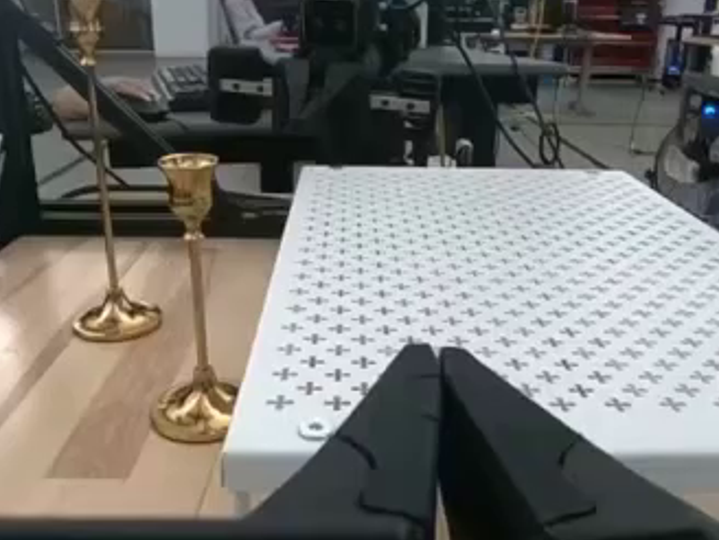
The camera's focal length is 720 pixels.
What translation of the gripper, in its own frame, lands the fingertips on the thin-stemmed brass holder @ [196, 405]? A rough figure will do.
12 cm to the left, 18 cm down, 27 cm forward
